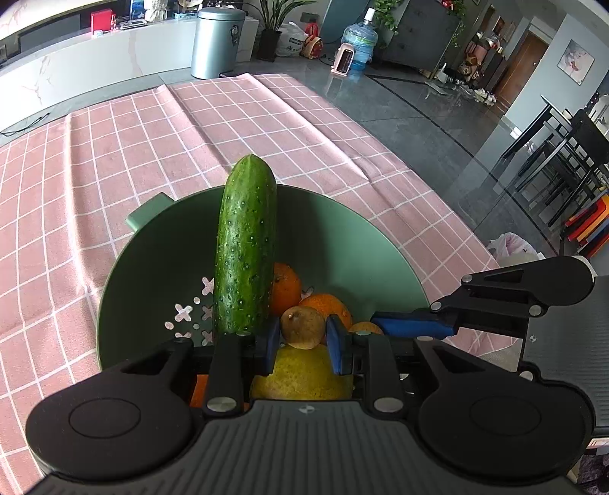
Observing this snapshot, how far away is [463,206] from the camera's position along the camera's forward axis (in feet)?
3.924

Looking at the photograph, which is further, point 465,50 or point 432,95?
point 465,50

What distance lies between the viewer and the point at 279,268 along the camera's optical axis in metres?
0.207

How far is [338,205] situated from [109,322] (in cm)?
16.2

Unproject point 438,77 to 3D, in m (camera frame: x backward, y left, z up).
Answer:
(-2.769, -1.652, 2.222)

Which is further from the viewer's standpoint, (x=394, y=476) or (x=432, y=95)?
(x=432, y=95)

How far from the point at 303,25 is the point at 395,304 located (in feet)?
7.635

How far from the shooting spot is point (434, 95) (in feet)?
7.545

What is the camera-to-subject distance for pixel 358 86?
1686mm

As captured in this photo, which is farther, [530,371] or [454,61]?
[454,61]

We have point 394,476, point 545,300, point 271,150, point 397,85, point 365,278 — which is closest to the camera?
point 394,476

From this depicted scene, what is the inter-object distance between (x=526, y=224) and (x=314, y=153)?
176.6 centimetres

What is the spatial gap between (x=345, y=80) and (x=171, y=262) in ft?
6.486

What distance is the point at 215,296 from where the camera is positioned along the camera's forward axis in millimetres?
166

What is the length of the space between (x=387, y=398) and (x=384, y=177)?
35.5cm

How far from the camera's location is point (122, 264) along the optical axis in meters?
0.130

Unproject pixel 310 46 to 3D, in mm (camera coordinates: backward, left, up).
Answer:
(-1691, -30, 1539)

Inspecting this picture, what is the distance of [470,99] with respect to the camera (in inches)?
120.35

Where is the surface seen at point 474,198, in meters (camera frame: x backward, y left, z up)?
(-1.295, -0.886, 0.298)

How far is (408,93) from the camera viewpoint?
6.499 ft

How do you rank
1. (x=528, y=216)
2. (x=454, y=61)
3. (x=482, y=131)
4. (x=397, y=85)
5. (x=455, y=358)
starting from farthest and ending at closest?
(x=454, y=61) > (x=482, y=131) > (x=397, y=85) > (x=528, y=216) > (x=455, y=358)

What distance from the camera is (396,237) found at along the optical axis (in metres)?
0.312

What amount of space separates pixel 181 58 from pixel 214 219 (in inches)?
61.91
